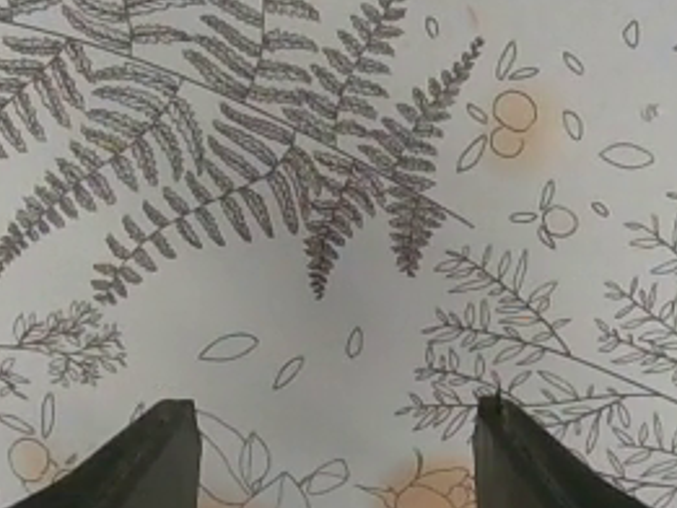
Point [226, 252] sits 21.1 centimetres from the camera.
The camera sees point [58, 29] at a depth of 20.6 centimetres.
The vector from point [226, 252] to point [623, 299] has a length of 8.3 centimetres.
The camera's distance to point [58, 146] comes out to 20.9 centimetres.
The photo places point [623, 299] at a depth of 21.1 centimetres.
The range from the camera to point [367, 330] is 21.2 centimetres.
